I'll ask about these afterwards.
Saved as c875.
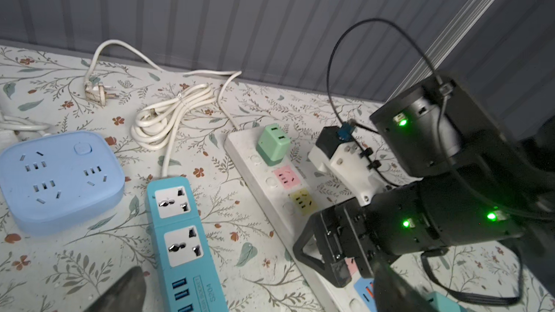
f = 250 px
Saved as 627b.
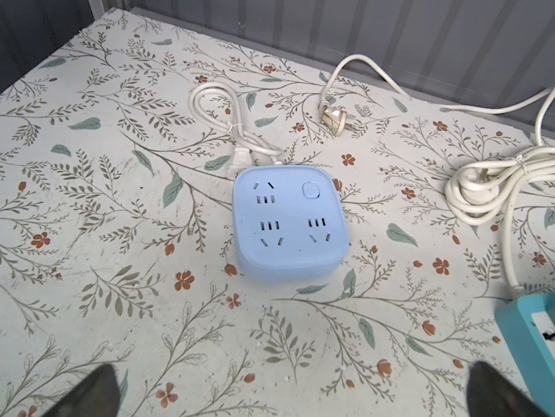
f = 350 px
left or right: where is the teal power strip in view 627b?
right
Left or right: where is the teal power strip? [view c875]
left
